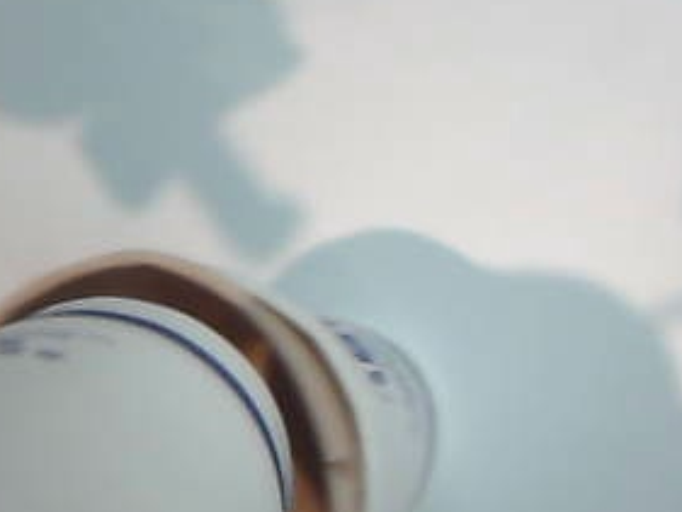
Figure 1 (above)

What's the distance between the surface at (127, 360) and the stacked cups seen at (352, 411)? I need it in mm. Around 59 millimeters.
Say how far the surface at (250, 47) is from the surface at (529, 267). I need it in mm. Around 92 millimeters.
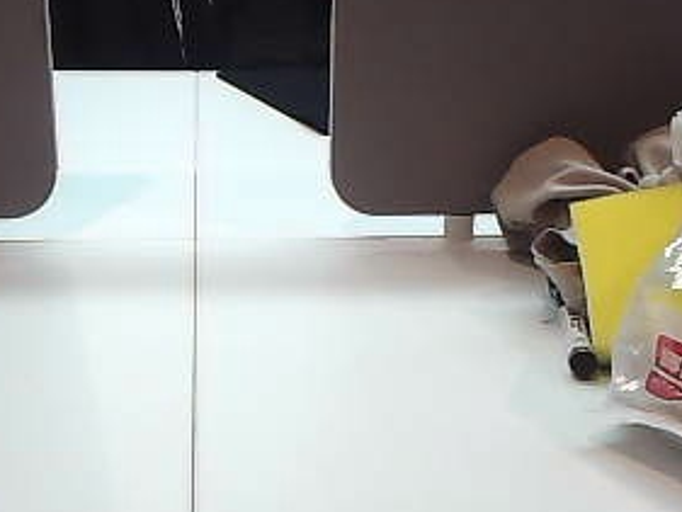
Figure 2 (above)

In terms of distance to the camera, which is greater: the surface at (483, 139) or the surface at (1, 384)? The surface at (483, 139).
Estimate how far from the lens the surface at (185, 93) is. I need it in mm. Around 1360 millimeters.
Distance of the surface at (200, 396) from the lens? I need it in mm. Around 582 millimeters.
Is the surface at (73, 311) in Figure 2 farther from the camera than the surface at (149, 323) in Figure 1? Yes.
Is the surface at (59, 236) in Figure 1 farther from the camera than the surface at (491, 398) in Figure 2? No.
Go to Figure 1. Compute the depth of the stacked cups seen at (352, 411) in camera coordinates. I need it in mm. Around 177 millimeters.
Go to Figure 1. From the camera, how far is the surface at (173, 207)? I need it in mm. Around 289 millimeters.
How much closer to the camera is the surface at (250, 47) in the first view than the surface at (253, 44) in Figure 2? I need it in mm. 2827 millimeters.
